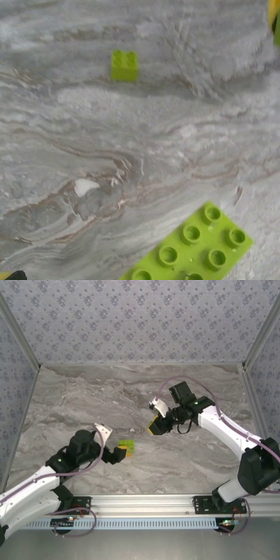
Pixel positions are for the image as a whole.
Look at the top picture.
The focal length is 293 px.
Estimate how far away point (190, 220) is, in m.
0.15
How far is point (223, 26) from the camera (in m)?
0.48
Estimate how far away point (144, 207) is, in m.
0.27
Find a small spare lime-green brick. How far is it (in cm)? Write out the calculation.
Pixel: (125, 64)
Opposite edges: (111, 65), (138, 66)
Size in pixels = √((138 - 111)² + (66 - 65)²) = 27 px
True size ≈ 3.2 cm
Distance from the camera = focal length × true size / size in pixels = 293 × 3.2 / 27 = 34.7 cm
